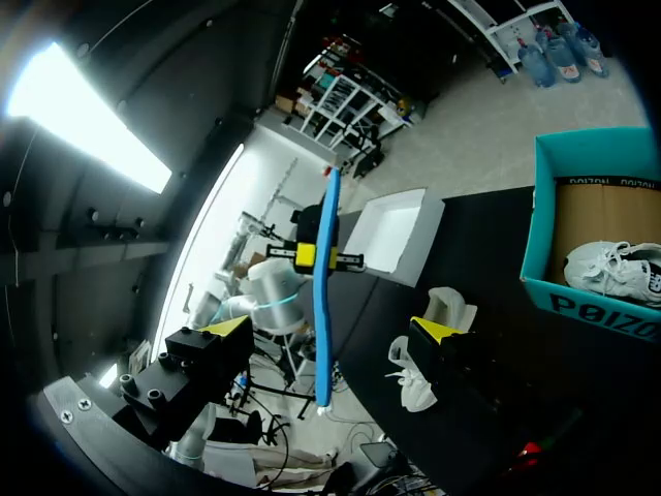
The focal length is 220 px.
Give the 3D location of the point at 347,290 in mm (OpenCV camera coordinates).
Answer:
(65, 206, 946)

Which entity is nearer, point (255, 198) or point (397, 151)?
point (397, 151)

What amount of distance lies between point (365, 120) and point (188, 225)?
14.384 feet

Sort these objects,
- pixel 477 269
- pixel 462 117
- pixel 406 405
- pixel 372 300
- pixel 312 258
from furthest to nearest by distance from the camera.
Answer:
pixel 462 117, pixel 372 300, pixel 477 269, pixel 406 405, pixel 312 258

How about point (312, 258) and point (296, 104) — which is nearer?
point (312, 258)

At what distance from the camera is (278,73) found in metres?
3.403

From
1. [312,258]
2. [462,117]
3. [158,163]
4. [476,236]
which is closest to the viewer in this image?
[312,258]

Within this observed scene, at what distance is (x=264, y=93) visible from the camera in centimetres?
395.7

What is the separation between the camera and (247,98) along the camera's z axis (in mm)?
4023

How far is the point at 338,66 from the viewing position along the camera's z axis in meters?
2.516

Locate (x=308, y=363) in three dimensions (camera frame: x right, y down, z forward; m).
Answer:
(-0.235, 1.154, 1.886)

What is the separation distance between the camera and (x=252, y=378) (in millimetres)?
2123

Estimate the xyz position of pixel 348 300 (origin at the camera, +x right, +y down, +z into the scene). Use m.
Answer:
(0.067, 0.238, 0.905)

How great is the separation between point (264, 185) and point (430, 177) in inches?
142.18

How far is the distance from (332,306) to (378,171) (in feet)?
9.913

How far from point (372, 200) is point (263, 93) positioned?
4.714 metres

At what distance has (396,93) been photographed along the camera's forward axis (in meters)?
2.735

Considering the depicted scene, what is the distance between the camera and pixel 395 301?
657 millimetres

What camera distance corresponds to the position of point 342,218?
1456mm

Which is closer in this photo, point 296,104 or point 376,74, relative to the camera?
point 376,74

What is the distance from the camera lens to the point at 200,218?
13.422ft

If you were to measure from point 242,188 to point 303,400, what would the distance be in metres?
4.204

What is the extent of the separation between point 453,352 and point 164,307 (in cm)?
543.6
